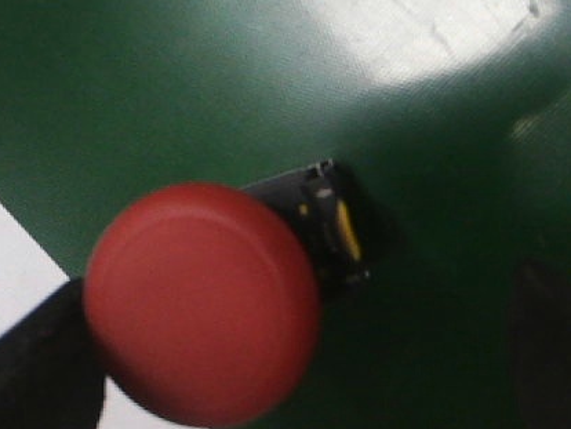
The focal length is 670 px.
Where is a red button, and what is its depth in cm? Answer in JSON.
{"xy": [202, 306], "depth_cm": 9.6}
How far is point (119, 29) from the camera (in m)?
0.172
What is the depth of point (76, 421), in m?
0.100
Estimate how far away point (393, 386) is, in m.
0.165
